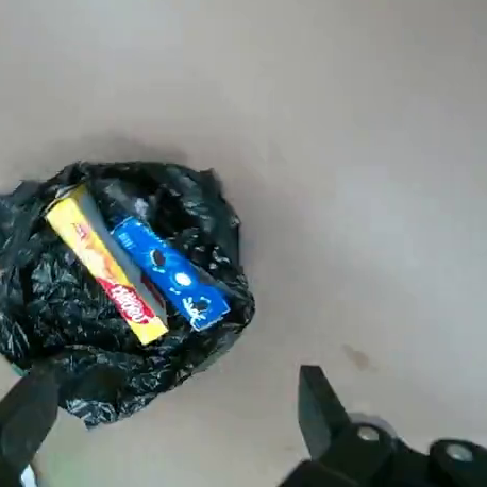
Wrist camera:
the blue packet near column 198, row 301 depth along approach from the gripper tips:
36.4 centimetres
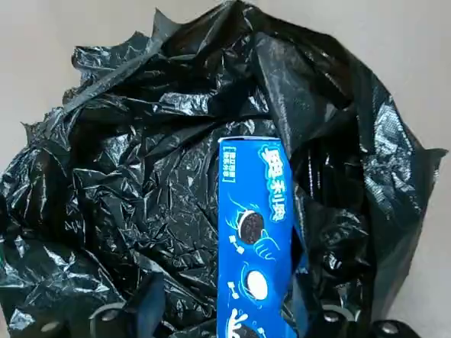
the blue packet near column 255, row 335 depth along approach from the gripper tips:
4.9 centimetres
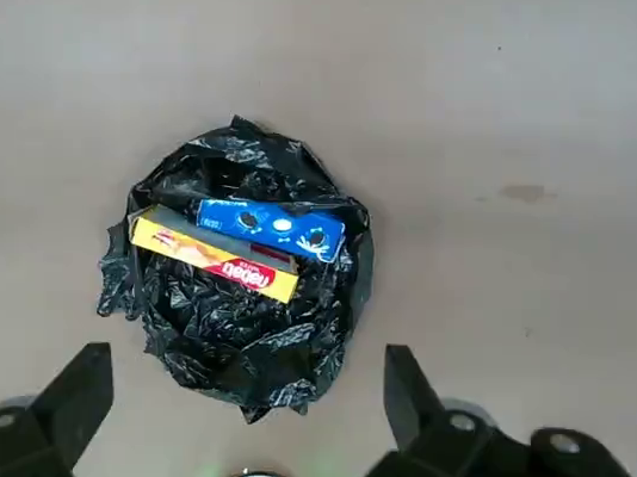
the blue packet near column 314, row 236 depth along approach from the gripper tips:
40.7 centimetres
